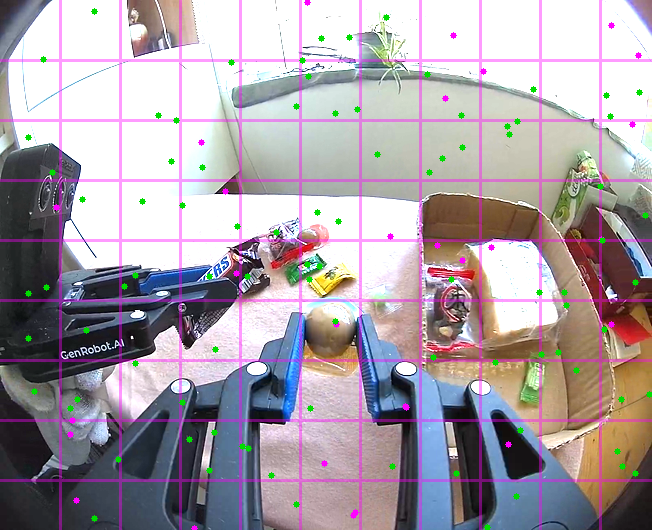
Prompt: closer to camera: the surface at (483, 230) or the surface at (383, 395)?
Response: Closer: the surface at (383, 395)

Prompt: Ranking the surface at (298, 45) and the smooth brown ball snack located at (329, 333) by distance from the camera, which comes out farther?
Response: Looks like the surface at (298, 45).

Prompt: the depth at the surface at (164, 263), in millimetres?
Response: 331 millimetres or so.

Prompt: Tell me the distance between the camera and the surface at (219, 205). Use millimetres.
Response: That's 429 millimetres.

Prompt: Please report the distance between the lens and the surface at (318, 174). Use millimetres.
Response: Maybe 790 millimetres.

